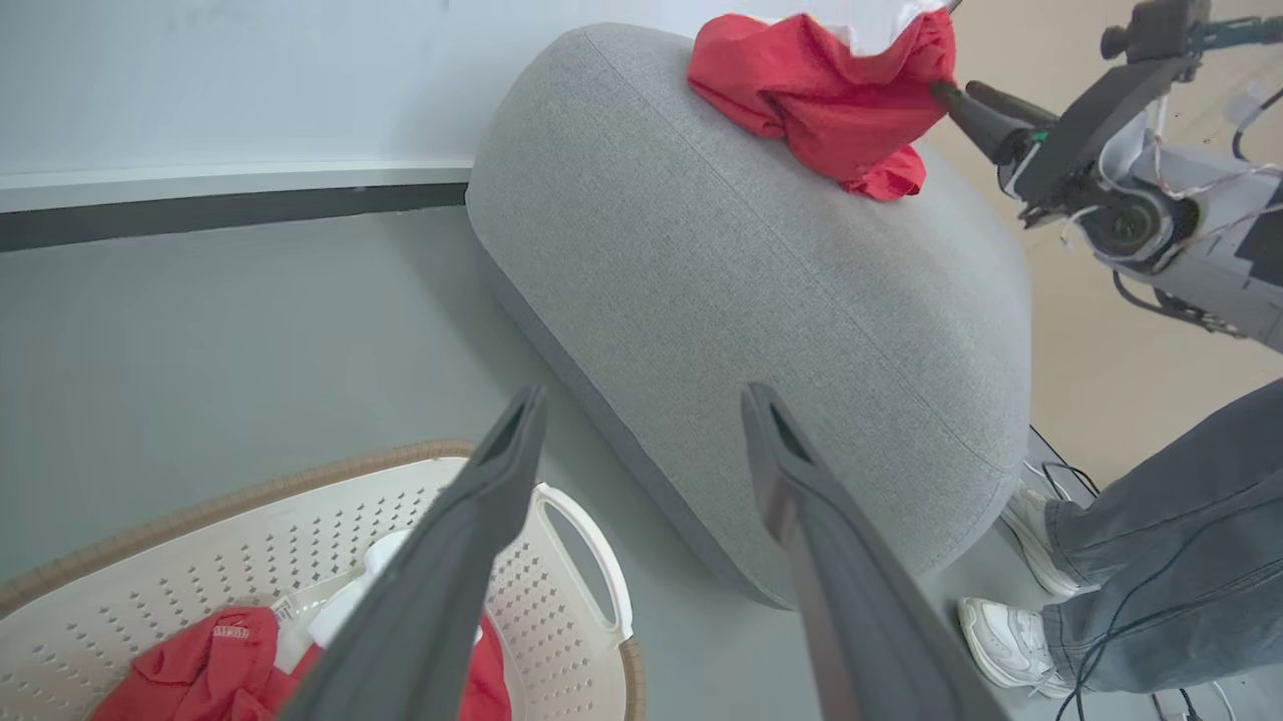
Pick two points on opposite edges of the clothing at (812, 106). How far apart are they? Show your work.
Actual span ≈ 15.2 cm
Edges: (717, 108), (938, 104)
Span in pixels = √((938 − 717)² + (108 − 104)²) = 221 px
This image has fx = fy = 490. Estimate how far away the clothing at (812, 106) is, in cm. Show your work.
Depth = focal length × actual span / span in pixels = 490 × 15.2 / 221 = 33.7 cm
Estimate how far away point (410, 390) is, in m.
0.474
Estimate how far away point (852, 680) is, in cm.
6.2
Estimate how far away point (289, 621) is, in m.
0.318
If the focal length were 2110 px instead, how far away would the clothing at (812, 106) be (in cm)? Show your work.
Depth = focal length × actual span / span in pixels = 2110 × 15.2 / 221 = 145.1 cm
